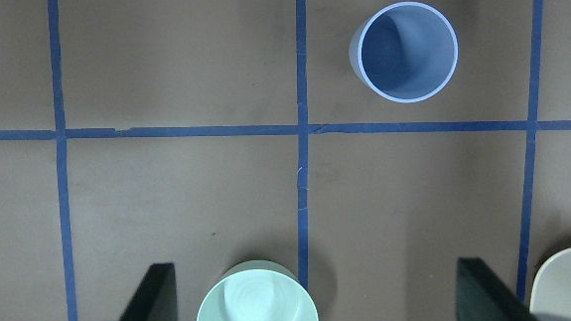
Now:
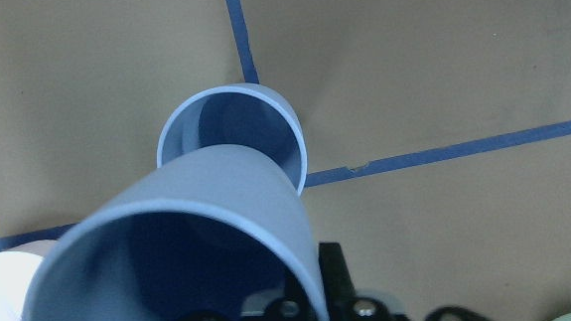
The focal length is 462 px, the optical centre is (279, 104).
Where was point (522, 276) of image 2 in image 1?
[226, 229]
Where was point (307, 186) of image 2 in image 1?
[84, 137]
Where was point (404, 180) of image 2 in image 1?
[154, 145]
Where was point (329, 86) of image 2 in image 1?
[111, 68]
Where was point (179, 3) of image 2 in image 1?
out of view
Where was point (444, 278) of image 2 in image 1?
[172, 222]
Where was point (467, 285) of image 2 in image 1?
[187, 229]
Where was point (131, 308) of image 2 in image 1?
out of view
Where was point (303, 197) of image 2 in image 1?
[79, 144]
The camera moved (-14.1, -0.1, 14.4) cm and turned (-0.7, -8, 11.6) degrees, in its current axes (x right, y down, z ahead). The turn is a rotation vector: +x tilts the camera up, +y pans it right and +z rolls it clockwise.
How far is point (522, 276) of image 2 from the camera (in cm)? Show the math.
Match in image 1: (226, 229)
Lens distortion: small
With the camera's turn undone = (226, 229) rotated by (0.7, 8, -11.6) degrees = (316, 224)
Shift in x = 316 - 522 = -206 px
Pixels from centre = 316 - 279 = 37 px
Depth = (focal length × move right - pixels from centre × move ahead) / shift = (462 × (-14.1) - 37 × 14.4) / (-206) = (-6514.2 - 532.8) / (-206) = -7047 / (-206) = 34.2 cm
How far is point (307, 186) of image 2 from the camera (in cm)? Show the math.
Match in image 1: (84, 137)
Lens distortion: small
With the camera's turn undone = (84, 137) rotated by (0.7, 8, -11.6) degrees = (165, 160)
Shift in x = 165 - 307 = -142 px
Pixels from centre = 165 - 279 = -114 px
Depth = (focal length × move right - pixels from centre × move ahead) / shift = (462 × (-14.1) - (-114) × 14.4) / (-142) = (-6514.2 - (-1641.6)) / (-142) = -4872.6 / (-142) = 34.3 cm
